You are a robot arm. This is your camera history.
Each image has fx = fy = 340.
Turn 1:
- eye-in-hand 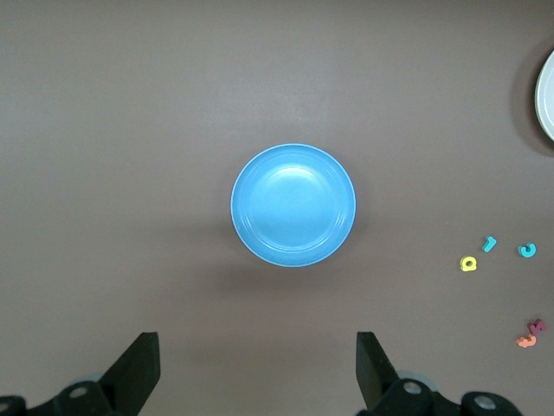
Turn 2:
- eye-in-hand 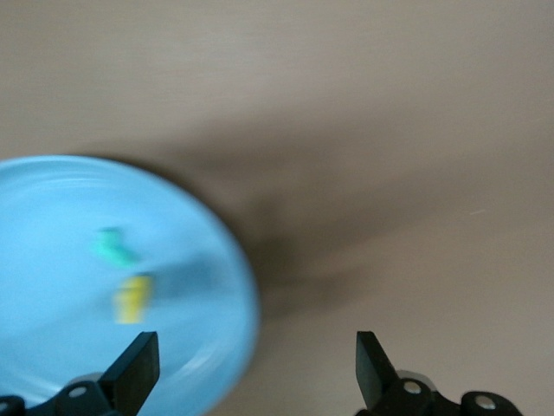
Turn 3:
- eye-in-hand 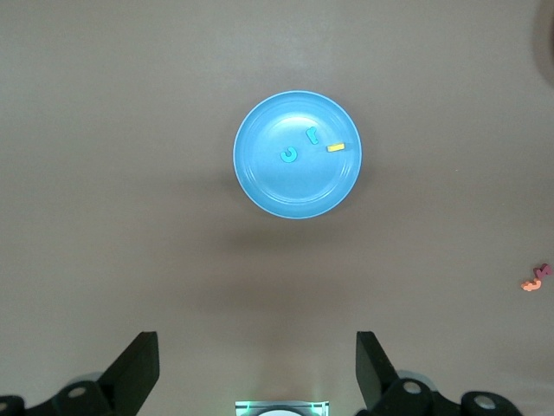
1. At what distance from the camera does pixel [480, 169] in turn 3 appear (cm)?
about 54.6 centimetres
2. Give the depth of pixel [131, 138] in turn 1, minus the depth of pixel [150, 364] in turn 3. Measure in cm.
39.6 centimetres
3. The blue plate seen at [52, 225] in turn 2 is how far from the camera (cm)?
about 20.2 centimetres
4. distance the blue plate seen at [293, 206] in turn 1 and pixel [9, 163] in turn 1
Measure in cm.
about 47.0 centimetres
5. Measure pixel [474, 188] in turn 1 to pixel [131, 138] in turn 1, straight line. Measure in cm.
about 56.7 centimetres
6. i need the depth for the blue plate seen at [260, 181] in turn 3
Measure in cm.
about 54.8 centimetres
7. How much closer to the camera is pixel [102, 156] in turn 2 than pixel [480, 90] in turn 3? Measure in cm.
31.2 centimetres
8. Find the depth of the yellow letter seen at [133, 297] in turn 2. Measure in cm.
about 21.3 centimetres
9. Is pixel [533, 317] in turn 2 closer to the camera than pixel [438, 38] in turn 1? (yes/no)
yes
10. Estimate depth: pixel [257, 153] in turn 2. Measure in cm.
about 20.9 centimetres
